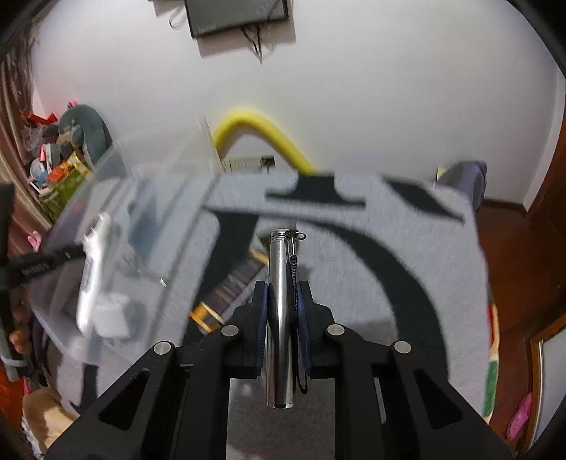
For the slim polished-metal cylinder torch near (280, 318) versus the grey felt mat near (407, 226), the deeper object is the grey felt mat.
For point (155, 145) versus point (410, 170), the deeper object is point (410, 170).
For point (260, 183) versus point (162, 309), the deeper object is point (260, 183).
